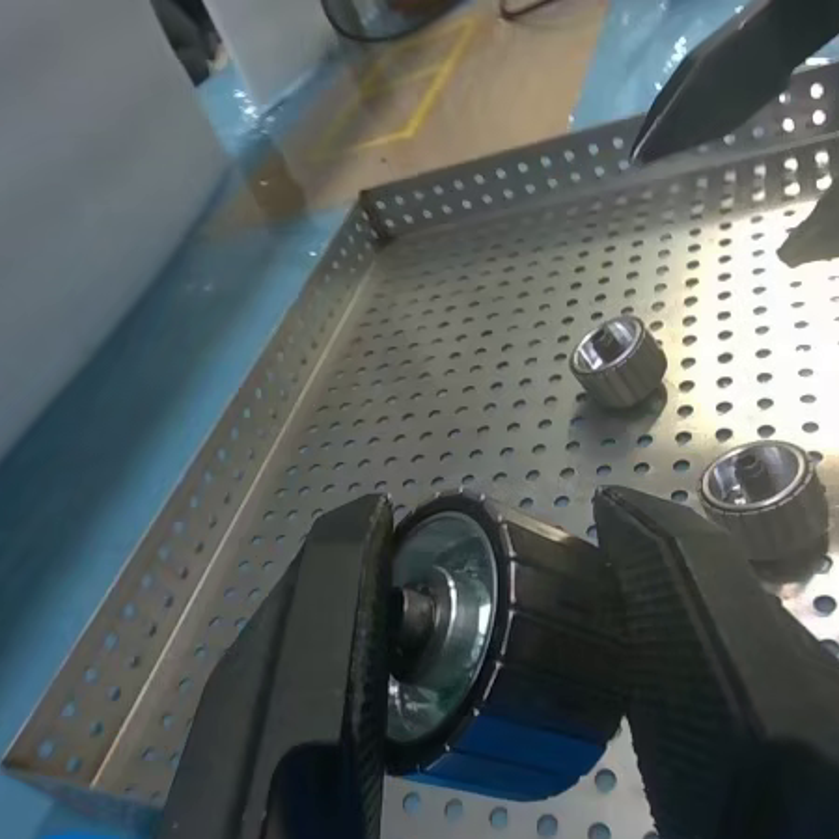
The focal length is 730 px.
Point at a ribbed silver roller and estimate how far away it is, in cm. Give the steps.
Pixel: (759, 489)
Edge pixels: (743, 447), (789, 559)
Apparent span = sqrt((789 - 743)^2 + (559 - 447)^2) = 121 px
Physical span: about 3.7 cm
Distance = focal length * physical span / apparent span = 730 * 3.7 / 121 = 22.3 cm
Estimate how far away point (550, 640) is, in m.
0.079
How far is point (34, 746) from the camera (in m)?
0.265
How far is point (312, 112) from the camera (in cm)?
78.3
